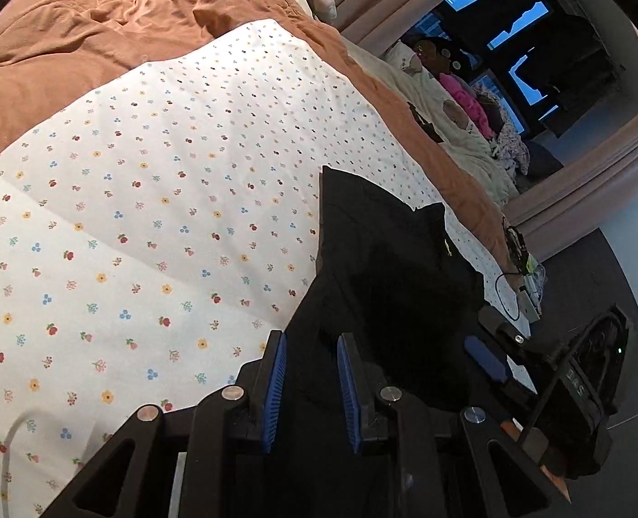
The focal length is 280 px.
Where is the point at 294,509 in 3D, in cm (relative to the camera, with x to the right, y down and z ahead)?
(-1.5, 17.1, 13.6)

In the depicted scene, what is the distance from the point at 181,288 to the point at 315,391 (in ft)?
0.404

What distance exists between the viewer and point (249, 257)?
0.770 feet

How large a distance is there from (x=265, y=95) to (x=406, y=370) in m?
0.416

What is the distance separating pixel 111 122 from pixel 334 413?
32.8cm

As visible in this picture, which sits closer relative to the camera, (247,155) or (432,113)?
(247,155)

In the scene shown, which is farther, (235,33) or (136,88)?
(235,33)

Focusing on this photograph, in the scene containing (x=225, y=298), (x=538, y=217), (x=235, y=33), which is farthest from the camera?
(x=538, y=217)

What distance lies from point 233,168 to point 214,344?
177 mm

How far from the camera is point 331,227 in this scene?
303 mm

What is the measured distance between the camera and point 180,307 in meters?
0.171

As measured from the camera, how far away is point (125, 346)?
133 millimetres

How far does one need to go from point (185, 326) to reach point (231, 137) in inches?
8.53

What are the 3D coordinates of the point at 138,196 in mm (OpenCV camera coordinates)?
(-142, -51, 186)

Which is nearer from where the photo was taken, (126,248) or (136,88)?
(126,248)

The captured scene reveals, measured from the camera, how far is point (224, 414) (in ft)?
0.207

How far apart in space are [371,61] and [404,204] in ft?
2.273

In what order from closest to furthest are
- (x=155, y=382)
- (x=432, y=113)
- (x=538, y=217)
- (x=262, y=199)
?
1. (x=155, y=382)
2. (x=262, y=199)
3. (x=432, y=113)
4. (x=538, y=217)

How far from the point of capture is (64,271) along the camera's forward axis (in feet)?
0.408

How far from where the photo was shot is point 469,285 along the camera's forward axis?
501mm

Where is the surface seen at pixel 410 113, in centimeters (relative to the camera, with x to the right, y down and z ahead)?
(22.7, -36.1, 60.6)

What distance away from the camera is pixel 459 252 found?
22.00 inches

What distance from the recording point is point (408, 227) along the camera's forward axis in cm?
42.2
